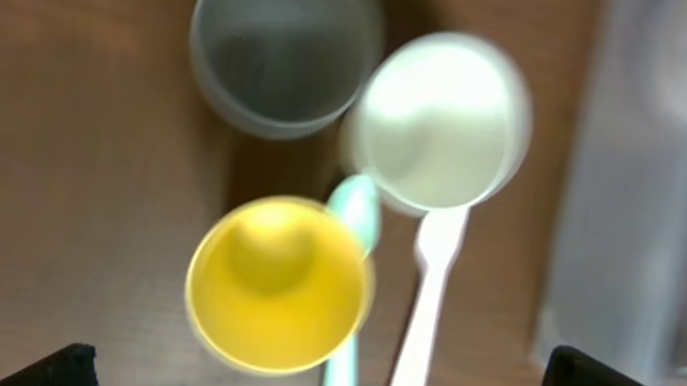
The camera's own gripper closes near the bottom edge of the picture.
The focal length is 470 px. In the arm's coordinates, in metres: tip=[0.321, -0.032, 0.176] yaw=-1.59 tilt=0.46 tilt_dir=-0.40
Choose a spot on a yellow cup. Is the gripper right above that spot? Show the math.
Yellow cup: pixel (279, 275)
Going straight down, the gripper lands at: (256, 253)
Gap right in the image: about 0.013 m
Gap up in the image: about -0.013 m
Image right, in the arm's axes = (cos(yaw), sin(yaw)) = (cos(-1.59), sin(-1.59)) = (-0.019, -1.000)
Image up, in the arm's axes = (-sin(yaw), cos(yaw)) = (1.000, -0.019)
Move = gap right * image right + gap up * image up = 0.013 * (-0.019, -1.000) + (-0.013) * (1.000, -0.019) = (-0.013, -0.013) m
Goal = tip + move = (0.321, -0.032) + (-0.013, -0.013) = (0.308, -0.045) m
Length of the move = sqrt((-0.013)^2 + (-0.013)^2) = 0.018 m
Lined up (within 0.02 m)? 0.018 < 0.02, so yes
